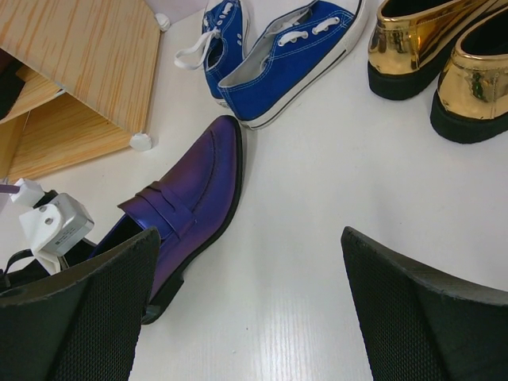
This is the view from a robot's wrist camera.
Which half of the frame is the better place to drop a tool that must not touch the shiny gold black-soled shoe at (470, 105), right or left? Left
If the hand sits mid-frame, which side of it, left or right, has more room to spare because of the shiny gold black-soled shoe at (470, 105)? Left
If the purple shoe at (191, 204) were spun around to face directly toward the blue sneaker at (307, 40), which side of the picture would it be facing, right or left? Right
